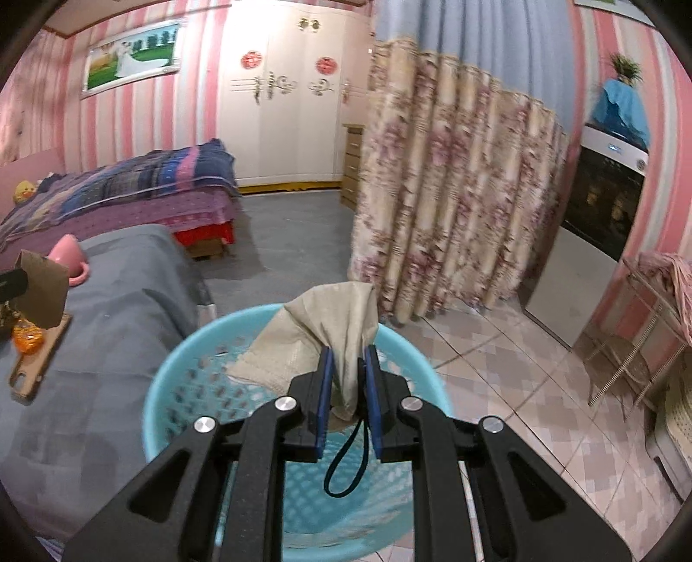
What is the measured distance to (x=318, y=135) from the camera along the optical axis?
242.2 centimetres

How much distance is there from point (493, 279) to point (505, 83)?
2.587ft

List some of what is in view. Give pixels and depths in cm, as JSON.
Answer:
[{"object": "crumpled beige cloth scrap", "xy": [320, 333], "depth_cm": 13.5}, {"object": "perforated light-blue plastic basket", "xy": [173, 389], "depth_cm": 18.7}]

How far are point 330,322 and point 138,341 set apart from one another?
9.46 inches

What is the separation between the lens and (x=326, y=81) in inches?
83.08

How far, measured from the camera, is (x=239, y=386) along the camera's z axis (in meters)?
0.277

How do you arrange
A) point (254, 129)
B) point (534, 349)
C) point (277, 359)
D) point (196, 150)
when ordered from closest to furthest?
point (277, 359)
point (534, 349)
point (196, 150)
point (254, 129)

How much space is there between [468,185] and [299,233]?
1197mm

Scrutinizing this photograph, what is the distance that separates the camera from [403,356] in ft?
0.799

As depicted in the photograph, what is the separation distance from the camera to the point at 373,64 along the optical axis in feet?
1.782

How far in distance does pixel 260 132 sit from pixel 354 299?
262.4cm

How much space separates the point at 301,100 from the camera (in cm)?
214.4

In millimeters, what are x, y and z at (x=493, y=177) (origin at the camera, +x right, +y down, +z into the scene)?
(522, -381, 792)

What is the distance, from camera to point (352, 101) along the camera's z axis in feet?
7.674

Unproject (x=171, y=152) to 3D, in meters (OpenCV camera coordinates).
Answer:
(-1.381, -1.034, 1.579)

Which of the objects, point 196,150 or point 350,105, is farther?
point 350,105

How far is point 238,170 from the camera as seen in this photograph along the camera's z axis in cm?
226.9

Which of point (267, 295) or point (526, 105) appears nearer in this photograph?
point (526, 105)
